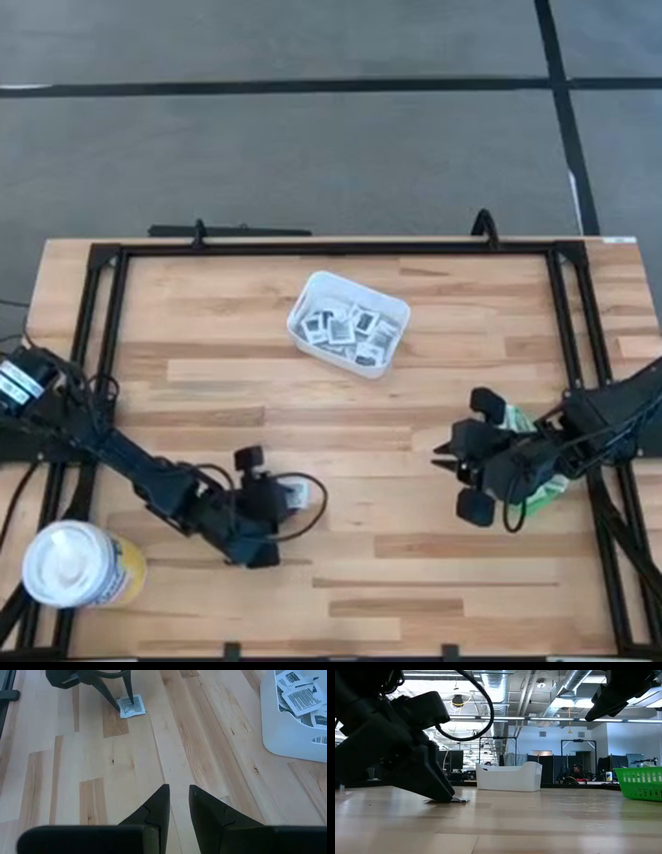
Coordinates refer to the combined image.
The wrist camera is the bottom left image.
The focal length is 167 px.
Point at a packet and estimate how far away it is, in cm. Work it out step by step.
Position in the image: (135, 709)
Opposite edges: (120, 708), (143, 703)
Span in the image = √((143 - 120)² + (708 - 703)²) = 24 px
Real span ≈ 4.6 cm
Distance from the camera = focal length · real span / span in the image = 167 · 4.6 / 24 = 32.0 cm
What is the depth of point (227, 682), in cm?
35.2
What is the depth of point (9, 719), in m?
0.322
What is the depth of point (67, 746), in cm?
29.2
